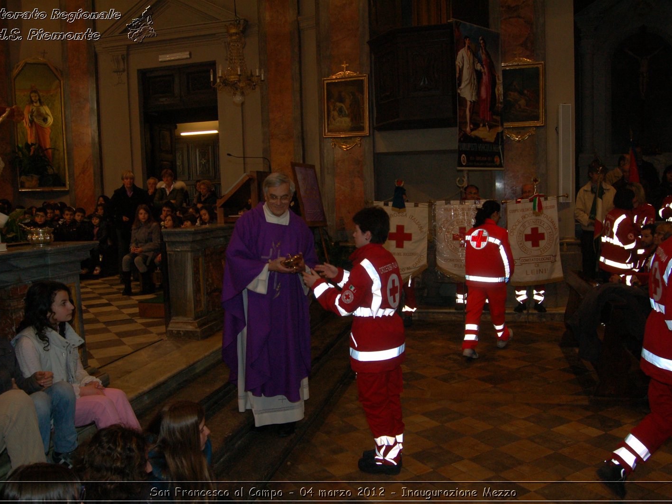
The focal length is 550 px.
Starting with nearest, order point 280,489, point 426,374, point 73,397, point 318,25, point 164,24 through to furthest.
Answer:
point 73,397, point 280,489, point 426,374, point 318,25, point 164,24

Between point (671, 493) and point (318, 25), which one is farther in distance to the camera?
point (318, 25)

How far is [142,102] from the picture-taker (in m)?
12.2

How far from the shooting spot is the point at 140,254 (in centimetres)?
795

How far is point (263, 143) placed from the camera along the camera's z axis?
10901 mm

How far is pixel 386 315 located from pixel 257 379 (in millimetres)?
1044

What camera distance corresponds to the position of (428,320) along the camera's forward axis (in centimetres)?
828

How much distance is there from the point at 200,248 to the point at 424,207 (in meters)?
3.88

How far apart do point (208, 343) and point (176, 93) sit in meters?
8.50

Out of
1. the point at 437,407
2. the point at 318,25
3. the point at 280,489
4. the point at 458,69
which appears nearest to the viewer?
the point at 280,489

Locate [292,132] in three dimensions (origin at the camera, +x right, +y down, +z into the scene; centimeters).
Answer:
(-84, -231, 1061)

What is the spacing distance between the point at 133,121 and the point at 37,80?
2.36 meters

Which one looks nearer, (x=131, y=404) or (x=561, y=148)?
(x=131, y=404)

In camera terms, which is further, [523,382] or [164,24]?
[164,24]

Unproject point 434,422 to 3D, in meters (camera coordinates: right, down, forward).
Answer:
(0.80, 1.39, 4.47)

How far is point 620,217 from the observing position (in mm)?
6016

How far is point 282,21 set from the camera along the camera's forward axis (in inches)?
414

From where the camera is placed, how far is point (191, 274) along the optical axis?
17.0ft

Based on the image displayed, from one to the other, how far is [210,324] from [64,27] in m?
10.3

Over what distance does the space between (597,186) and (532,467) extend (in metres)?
5.62

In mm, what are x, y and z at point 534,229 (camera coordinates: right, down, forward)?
(2872, -318, 7902)

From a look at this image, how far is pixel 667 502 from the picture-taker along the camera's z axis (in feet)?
10.4

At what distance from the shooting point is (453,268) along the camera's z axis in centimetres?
801
